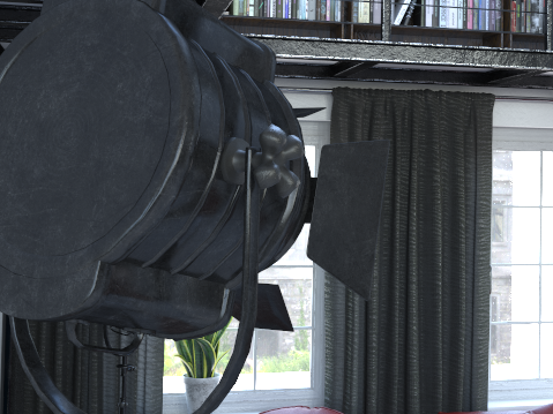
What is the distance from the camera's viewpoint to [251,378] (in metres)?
5.73

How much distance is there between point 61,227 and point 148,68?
0.18m

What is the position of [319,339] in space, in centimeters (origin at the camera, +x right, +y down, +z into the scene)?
(24, 74, 576)

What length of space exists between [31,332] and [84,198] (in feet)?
14.6

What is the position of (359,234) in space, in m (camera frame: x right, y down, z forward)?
(0.11, 0.04, 1.30)

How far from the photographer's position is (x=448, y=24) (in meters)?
5.43

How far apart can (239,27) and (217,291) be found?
4.48 meters

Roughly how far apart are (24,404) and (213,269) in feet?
14.6

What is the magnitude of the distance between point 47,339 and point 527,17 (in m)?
3.04

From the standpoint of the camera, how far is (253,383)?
5.72m

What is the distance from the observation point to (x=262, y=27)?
553cm

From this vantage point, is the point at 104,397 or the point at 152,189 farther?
the point at 104,397

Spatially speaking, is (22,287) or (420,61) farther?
(420,61)

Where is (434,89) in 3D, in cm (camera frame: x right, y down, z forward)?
(89, -67, 571)

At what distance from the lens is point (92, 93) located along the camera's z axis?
1062 millimetres

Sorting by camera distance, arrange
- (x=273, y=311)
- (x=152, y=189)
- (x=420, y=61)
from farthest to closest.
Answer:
(x=420, y=61)
(x=273, y=311)
(x=152, y=189)

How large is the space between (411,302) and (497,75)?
1344mm

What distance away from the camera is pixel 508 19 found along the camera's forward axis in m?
5.50

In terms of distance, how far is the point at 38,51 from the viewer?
112 centimetres

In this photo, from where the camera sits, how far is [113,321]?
3.57 ft

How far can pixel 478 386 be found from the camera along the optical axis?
5663 mm

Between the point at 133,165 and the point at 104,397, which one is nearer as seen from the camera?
the point at 133,165

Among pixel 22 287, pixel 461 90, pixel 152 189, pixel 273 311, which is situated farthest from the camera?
pixel 461 90
